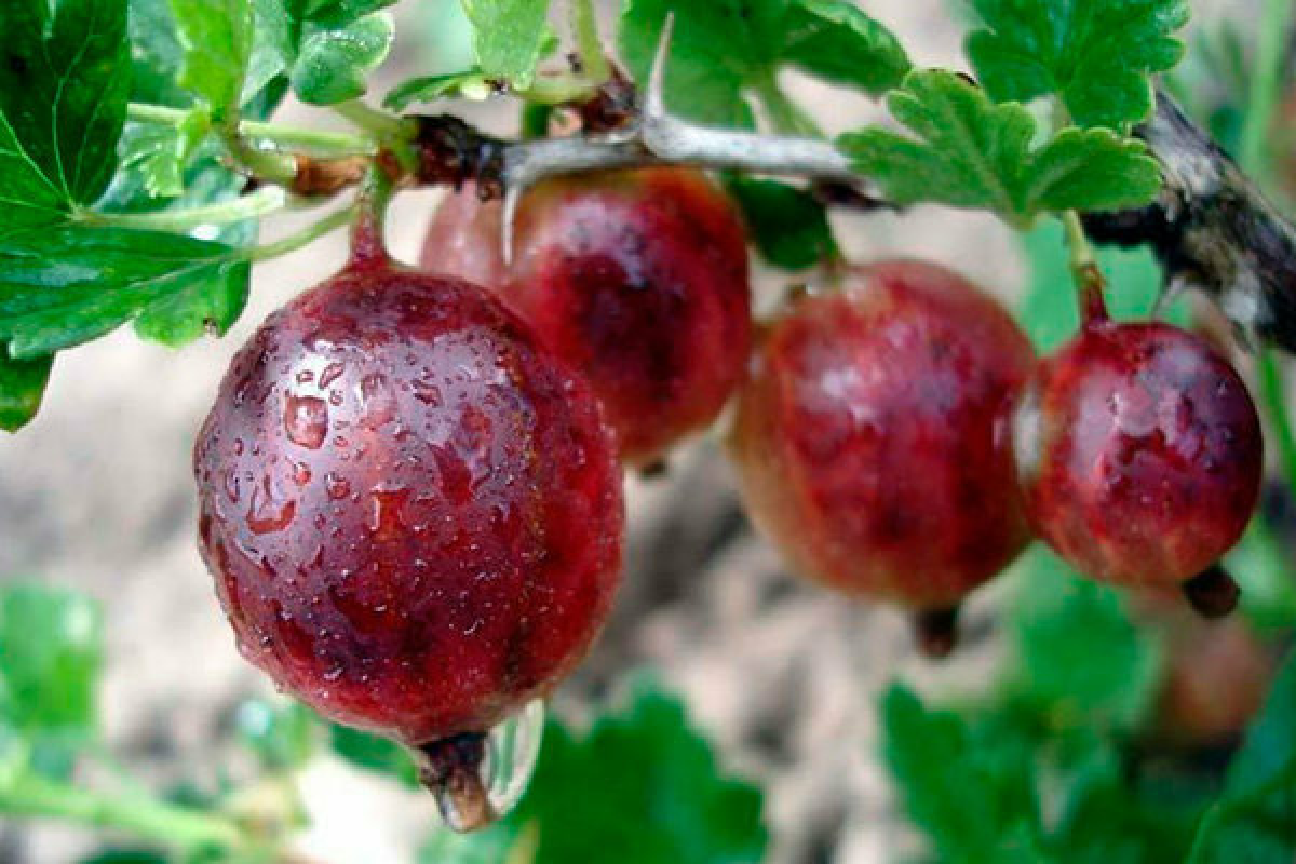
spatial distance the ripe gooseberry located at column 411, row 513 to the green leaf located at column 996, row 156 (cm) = 3
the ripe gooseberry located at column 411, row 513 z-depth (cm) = 11
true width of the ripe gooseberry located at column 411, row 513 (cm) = 2
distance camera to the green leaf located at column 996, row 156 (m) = 0.12
